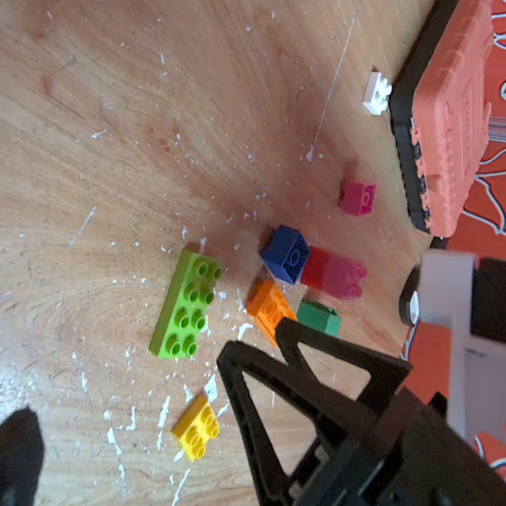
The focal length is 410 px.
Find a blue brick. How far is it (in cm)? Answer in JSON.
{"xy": [286, 251], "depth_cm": 31.6}
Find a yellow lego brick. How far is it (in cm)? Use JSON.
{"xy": [196, 429], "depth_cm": 30.1}
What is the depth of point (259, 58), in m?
0.28
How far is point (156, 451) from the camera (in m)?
0.28
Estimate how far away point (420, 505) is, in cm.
8.8
